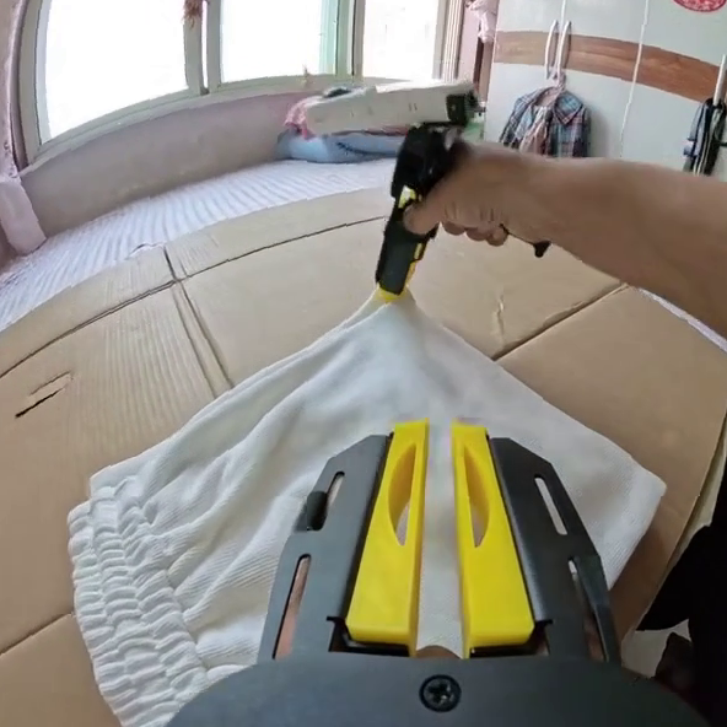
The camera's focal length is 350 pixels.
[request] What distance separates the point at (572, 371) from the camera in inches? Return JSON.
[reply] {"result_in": 17.1}
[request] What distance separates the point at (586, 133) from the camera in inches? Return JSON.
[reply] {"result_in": 72.7}
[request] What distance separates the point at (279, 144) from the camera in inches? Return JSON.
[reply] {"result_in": 86.4}
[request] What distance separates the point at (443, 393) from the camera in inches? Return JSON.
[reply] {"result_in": 13.0}
